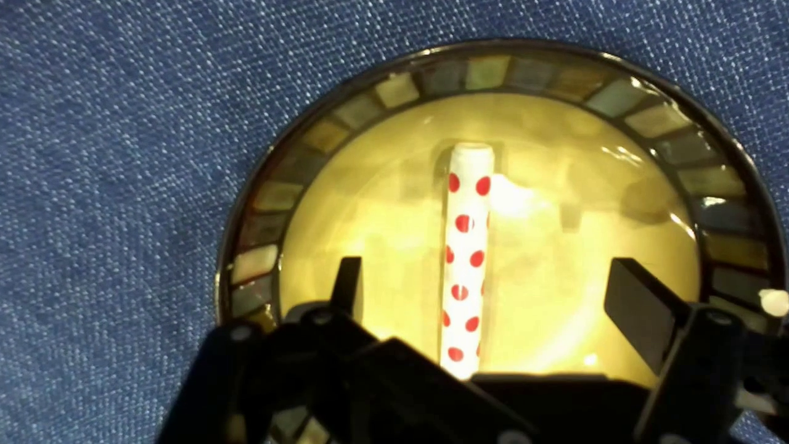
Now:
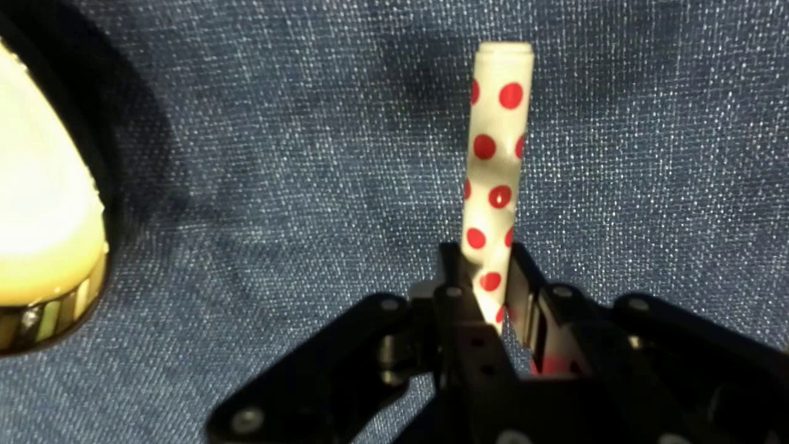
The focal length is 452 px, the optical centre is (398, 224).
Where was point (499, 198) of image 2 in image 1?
moved
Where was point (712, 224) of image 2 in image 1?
out of view
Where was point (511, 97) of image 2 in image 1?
moved
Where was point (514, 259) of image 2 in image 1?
on the gripper
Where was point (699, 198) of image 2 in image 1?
out of view
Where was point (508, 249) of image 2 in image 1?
moved
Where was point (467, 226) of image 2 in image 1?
moved
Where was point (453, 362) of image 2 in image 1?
on the gripper
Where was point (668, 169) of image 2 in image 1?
out of view
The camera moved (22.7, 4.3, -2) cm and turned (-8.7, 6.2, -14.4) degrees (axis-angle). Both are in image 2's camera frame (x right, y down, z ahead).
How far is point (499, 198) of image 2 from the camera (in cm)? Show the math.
In image 1: it moved, so can't triangulate
Estimated depth ~ 14.6 cm
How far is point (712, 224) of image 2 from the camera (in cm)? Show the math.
In image 1: out of view, so can't triangulate
Estimated depth ~ 24.3 cm
